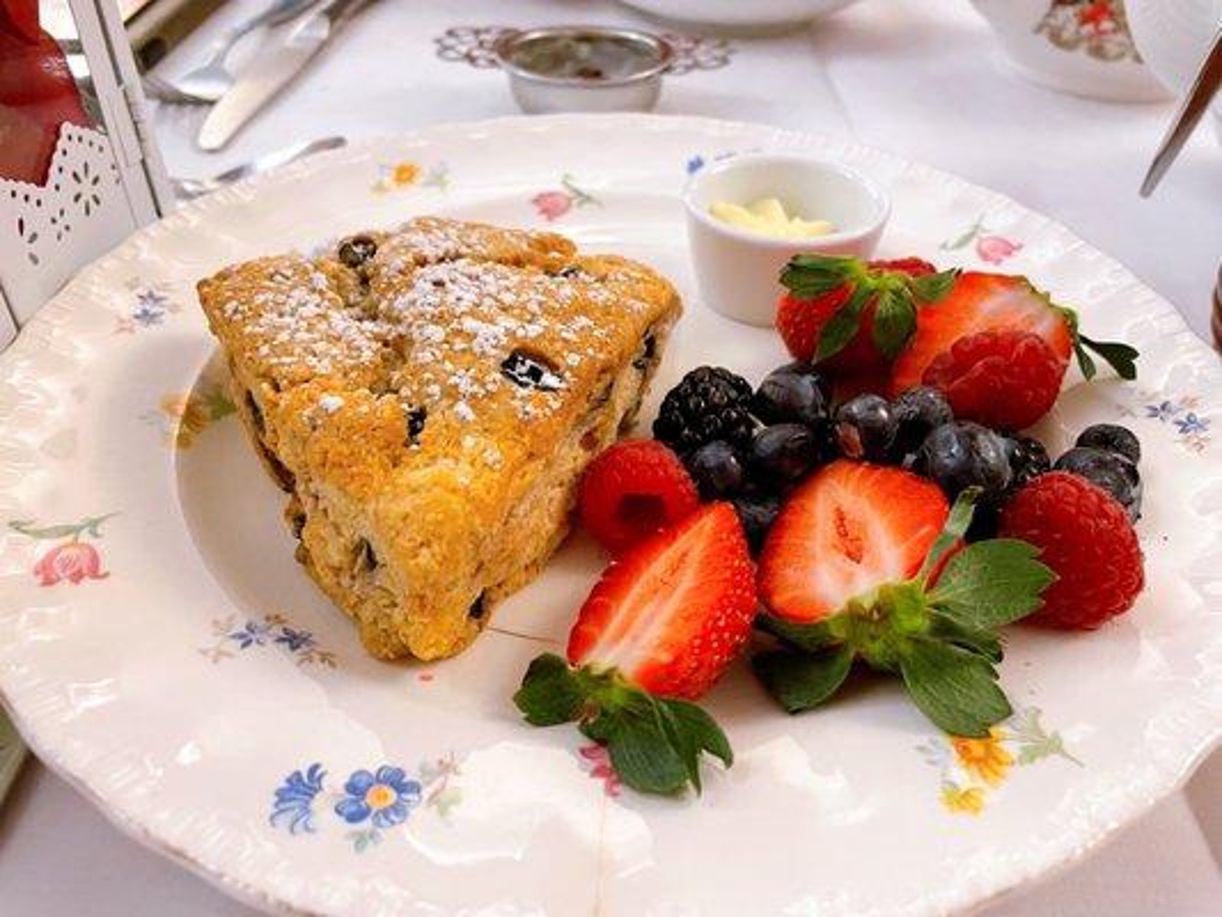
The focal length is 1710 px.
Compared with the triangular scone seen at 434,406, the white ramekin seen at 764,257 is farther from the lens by 0.078 m.
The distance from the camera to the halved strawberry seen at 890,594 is 0.355 m.
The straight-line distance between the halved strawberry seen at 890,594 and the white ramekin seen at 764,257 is 0.136 m.
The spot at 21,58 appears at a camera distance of 0.408 m.
